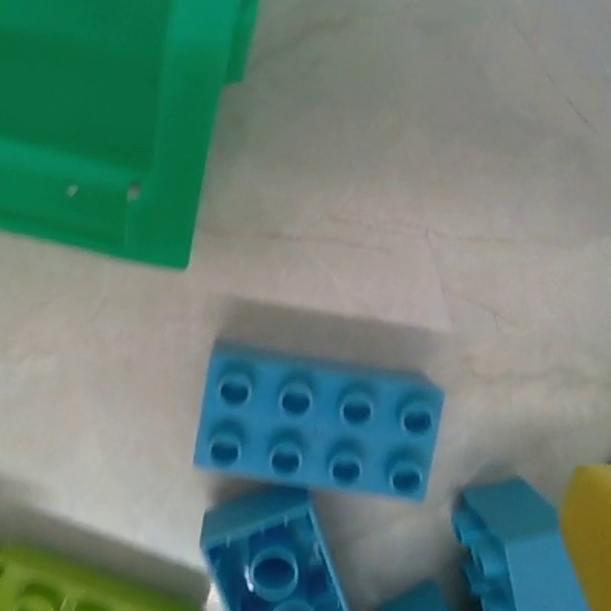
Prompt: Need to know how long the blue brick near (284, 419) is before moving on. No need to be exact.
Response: ~6 centimeters

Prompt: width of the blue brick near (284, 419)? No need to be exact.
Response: ~3 centimeters

